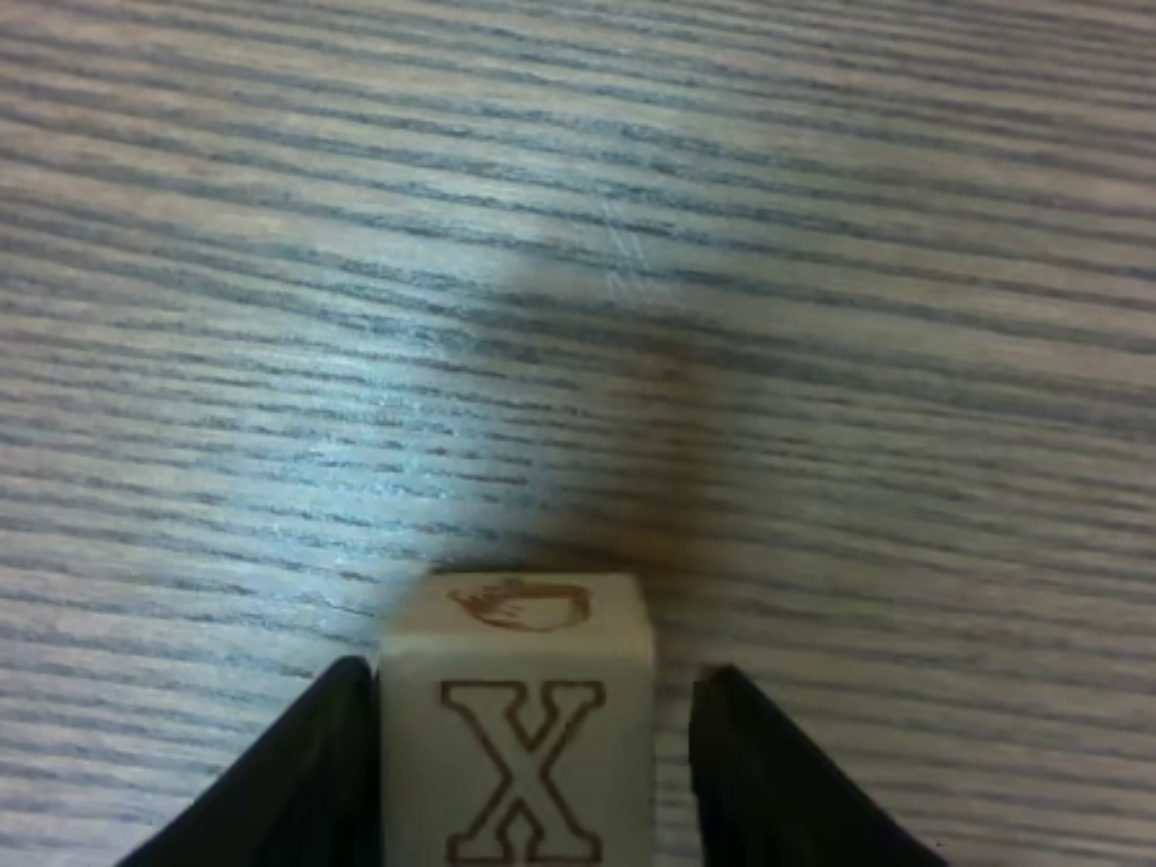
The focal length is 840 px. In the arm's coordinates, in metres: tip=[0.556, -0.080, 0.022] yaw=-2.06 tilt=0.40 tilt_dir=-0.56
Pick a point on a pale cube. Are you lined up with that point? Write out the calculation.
Pale cube: pixel (512, 739)
Going straight down, the gripper lands at: (556, 706)
Error right in the image ≈ -0.005 m
Error up in the image ≈ 0.001 m
Image right, in the arm's axes = (cos(yaw), sin(yaw)) = (cos(-2.06), sin(-2.06)) = (-0.470, -0.883)
Image up, in the arm's axes = (-sin(yaw), cos(yaw)) = (0.883, -0.470)
Move = error right × image right + error up × image up = -0.005 × (-0.470, -0.883) + 0.001 × (0.883, -0.470) = (0.003, 0.004) m
Goal = tip + move = (0.556, -0.080) + (0.003, 0.004) = (0.559, -0.076) m
Length of the move = √(0.003² + 0.004²) = 0.005 m
Lined up (within 0.02 m)? 0.005 < 0.02, so yes
